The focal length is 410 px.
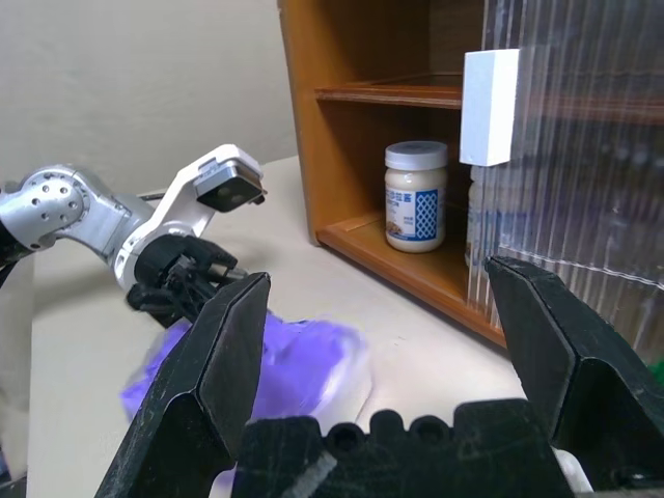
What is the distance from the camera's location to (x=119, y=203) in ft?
1.015

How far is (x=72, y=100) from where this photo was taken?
0.823 meters

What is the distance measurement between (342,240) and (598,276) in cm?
22.5

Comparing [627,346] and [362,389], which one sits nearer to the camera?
[627,346]

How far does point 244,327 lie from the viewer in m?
0.091

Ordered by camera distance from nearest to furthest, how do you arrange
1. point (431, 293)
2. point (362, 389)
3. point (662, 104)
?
point (662, 104) < point (362, 389) < point (431, 293)

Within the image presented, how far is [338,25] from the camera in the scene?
14.58 inches

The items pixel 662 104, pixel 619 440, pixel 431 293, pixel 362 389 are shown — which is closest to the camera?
pixel 619 440

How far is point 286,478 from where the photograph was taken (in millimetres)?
57

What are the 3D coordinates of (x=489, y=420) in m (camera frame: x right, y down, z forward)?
(0.024, 0.026, 0.061)

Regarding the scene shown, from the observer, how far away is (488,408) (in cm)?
6.2

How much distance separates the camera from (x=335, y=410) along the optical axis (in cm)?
18.6

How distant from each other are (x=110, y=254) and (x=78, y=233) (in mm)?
31

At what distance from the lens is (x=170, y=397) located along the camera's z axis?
0.218 ft

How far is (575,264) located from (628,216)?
0.115ft

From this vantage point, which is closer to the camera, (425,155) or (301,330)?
(301,330)

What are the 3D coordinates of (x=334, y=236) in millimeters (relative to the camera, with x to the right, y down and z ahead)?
(7, -13, 404)

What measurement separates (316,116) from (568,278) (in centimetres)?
26.2

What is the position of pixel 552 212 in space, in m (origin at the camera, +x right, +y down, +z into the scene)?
(0.120, -0.020, 0.217)

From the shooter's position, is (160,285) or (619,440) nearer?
(619,440)

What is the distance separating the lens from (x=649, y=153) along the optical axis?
176 millimetres

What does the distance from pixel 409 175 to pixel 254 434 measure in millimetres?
303

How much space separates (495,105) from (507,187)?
52 millimetres
